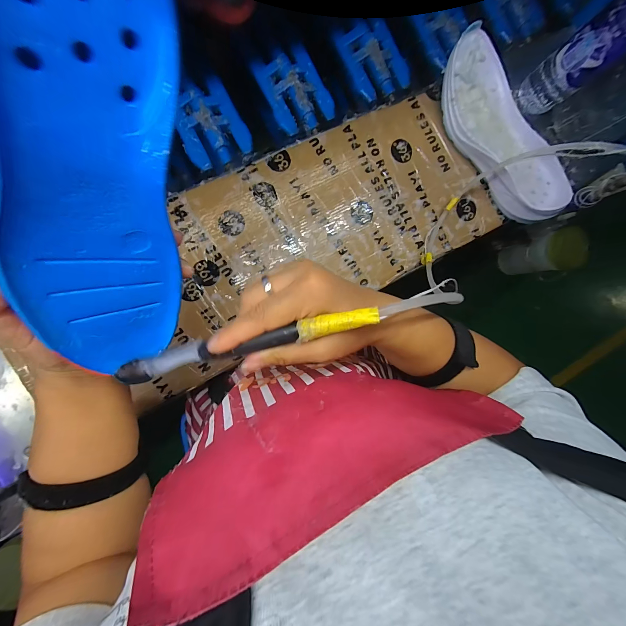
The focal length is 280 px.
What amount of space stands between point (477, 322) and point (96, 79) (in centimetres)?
67.7

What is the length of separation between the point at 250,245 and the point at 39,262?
241mm

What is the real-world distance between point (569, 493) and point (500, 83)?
1.726ft

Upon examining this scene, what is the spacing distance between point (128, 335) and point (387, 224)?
351 millimetres

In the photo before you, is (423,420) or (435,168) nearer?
(423,420)

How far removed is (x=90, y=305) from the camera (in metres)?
0.19

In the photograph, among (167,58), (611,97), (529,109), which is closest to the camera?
(167,58)

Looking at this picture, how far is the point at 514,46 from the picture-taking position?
0.49 metres

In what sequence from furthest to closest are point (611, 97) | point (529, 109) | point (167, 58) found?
point (529, 109) > point (611, 97) > point (167, 58)

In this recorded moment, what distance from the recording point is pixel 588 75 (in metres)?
0.37

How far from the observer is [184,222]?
36.9 cm

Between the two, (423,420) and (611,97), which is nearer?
(423,420)

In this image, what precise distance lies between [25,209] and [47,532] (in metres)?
0.24

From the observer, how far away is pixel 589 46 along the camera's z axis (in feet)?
1.14

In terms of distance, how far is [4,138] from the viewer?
0.392 feet

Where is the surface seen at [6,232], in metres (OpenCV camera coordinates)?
(-0.154, -0.040, 0.141)

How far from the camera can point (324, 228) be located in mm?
396

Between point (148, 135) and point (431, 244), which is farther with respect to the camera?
point (431, 244)

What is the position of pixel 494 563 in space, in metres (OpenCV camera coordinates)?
(0.079, 0.109, 0.122)

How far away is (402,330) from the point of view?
0.21 meters

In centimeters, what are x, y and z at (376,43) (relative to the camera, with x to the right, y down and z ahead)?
(10.1, -42.5, 44.3)

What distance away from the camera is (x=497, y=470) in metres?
0.15

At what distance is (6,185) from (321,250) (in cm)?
31.0
